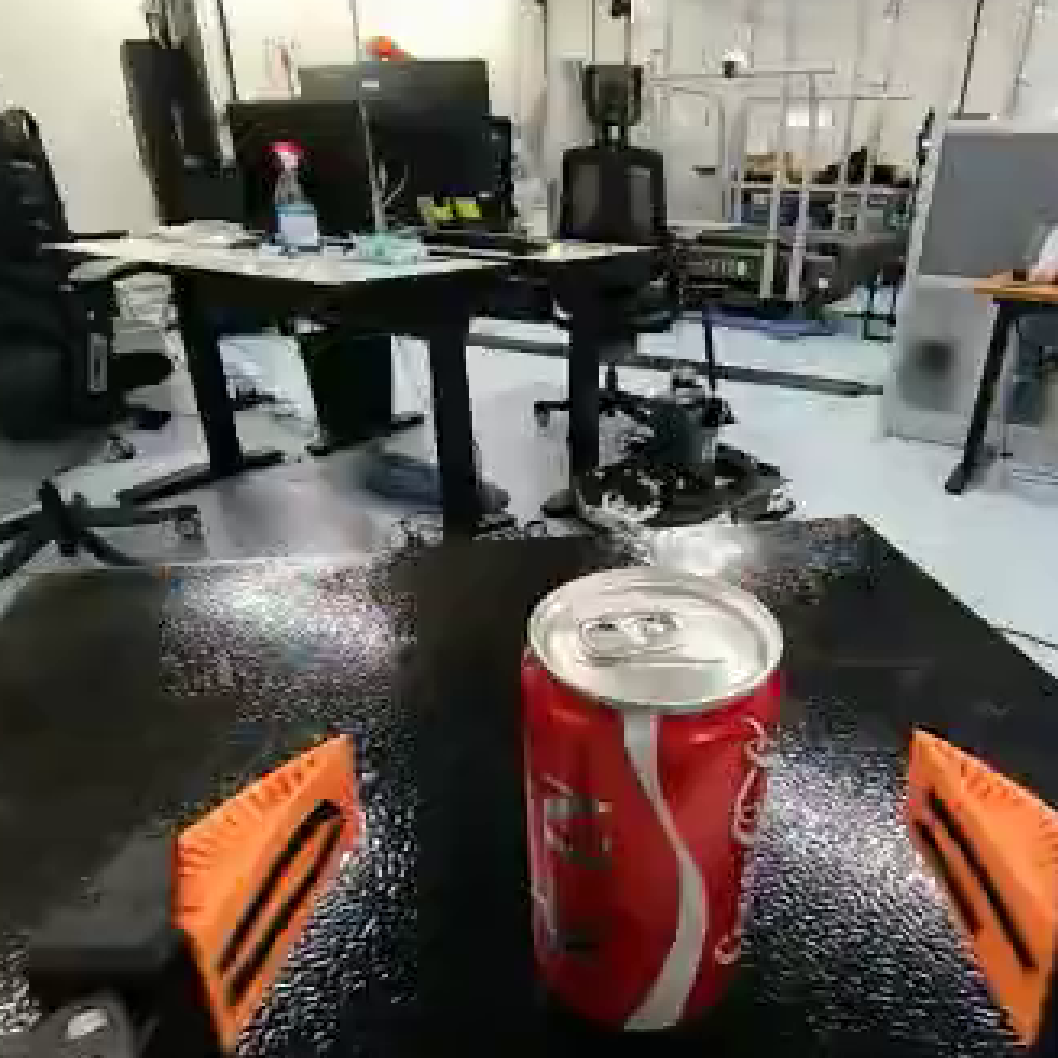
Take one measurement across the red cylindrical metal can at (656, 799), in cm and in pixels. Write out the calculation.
Actual span ~ 5.0 cm
Edges: (525, 799), (761, 799)
Apparent span = 761 - 525 = 236 px
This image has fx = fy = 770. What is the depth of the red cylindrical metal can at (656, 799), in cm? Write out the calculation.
Distance = focal length * actual span / apparent span = 770 * 5.0 / 236 = 16.3 cm
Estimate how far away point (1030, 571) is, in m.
2.323
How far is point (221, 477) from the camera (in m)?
2.728
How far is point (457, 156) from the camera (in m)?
2.004
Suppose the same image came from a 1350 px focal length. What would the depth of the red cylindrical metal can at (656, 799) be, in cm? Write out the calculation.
Distance = focal length * actual span / apparent span = 1350 * 5.0 / 236 = 28.6 cm
